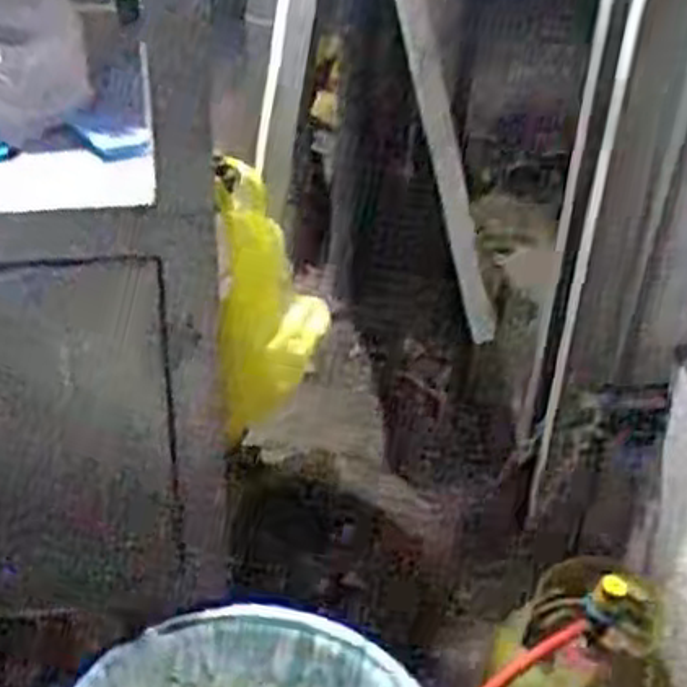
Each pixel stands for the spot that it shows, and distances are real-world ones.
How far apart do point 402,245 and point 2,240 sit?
1130 millimetres

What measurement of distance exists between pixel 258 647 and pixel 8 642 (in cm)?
38.8

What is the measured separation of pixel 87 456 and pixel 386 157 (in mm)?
1049

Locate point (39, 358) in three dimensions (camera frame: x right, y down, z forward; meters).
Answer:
(-0.337, 0.017, 1.196)

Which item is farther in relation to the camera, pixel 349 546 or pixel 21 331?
pixel 349 546

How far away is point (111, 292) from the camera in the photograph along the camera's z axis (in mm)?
1139

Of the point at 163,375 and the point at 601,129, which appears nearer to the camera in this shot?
the point at 163,375

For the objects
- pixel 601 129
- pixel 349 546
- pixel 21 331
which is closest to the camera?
pixel 21 331

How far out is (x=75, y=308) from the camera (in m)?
1.156

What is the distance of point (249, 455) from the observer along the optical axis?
1.721 metres

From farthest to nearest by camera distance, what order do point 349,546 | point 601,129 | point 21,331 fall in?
1. point 601,129
2. point 349,546
3. point 21,331

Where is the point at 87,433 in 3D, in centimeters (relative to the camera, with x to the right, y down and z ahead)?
(-29.8, 10.5, 125.2)

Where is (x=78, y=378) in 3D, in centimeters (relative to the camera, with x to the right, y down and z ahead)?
(-29.7, 3.9, 121.2)

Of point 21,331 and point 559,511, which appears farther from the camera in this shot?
point 559,511

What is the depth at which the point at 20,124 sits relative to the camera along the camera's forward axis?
4.000ft

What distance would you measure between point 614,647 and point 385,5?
1.460m

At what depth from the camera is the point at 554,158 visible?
235.3 centimetres

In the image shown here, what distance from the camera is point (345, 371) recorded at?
7.901 feet

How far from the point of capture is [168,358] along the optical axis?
1.206 meters

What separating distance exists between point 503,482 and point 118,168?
97.6 cm

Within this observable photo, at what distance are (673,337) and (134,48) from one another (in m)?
0.899

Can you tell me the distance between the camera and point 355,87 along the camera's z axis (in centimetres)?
243.7

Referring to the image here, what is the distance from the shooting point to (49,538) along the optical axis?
131.4 centimetres
